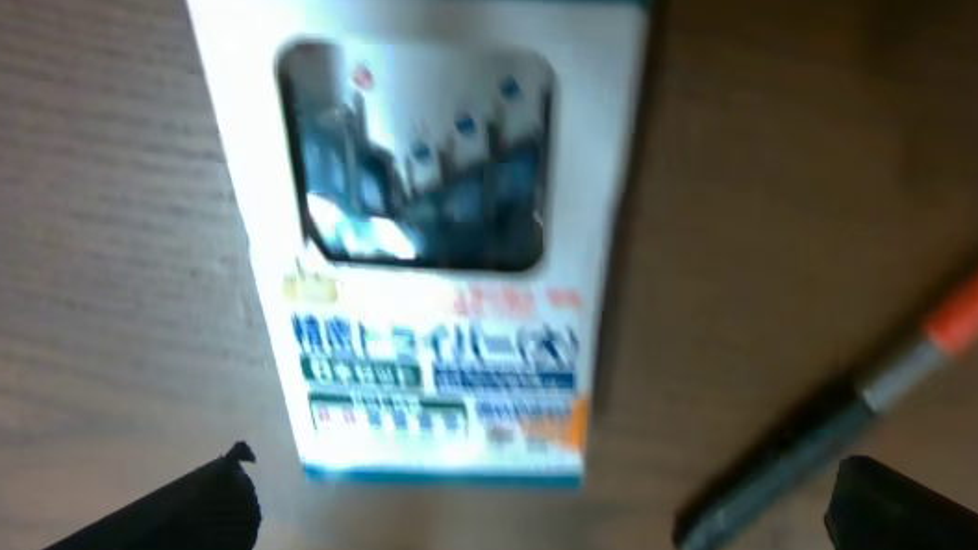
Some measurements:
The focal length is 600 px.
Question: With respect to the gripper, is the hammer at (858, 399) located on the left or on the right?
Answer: right

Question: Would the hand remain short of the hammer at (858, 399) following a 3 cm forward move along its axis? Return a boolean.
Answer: True

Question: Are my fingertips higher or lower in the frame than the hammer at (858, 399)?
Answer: Lower

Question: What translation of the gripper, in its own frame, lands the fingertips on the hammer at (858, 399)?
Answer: Right 9.0 cm / down 2.8 cm / forward 6.9 cm

